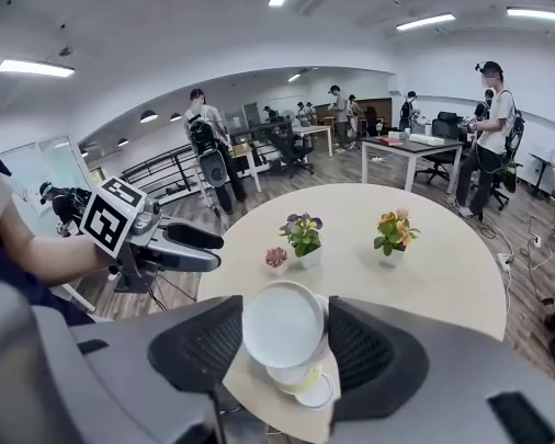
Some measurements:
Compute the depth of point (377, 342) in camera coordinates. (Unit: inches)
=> Looks like 2 in.
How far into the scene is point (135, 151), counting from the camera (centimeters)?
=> 354 cm.
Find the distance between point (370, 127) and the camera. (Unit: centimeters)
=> Maybe 422 cm.
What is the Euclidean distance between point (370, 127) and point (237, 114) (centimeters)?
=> Estimated: 400 cm.
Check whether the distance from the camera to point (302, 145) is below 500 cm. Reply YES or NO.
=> YES
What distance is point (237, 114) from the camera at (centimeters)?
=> Approximately 425 cm.
